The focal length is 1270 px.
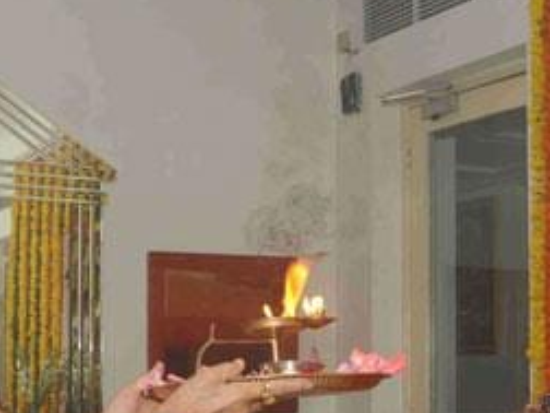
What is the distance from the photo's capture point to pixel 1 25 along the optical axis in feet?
21.1

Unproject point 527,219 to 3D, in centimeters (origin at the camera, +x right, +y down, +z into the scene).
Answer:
(115, 6, 576)

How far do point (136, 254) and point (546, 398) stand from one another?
336 centimetres

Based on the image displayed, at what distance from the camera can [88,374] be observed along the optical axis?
20.9 ft

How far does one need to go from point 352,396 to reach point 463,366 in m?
0.85

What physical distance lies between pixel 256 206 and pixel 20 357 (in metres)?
1.53

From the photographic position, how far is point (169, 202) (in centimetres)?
670

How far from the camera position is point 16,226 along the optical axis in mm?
6289

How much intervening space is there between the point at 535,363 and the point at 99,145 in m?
2.60

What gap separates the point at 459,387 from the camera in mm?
6263

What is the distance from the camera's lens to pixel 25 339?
20.3ft

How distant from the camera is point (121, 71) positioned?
21.9ft

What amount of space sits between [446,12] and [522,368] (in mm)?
1747

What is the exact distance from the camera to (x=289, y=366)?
220 centimetres

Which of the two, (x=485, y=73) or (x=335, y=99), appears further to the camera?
(x=335, y=99)

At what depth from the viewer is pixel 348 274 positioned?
6960mm

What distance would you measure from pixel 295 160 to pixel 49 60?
1429mm

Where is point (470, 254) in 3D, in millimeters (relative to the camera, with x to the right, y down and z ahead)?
(965, 236, 6244)

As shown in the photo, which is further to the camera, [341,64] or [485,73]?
[341,64]

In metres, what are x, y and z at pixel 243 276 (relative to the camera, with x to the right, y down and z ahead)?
(-0.17, 0.37, 6.85)
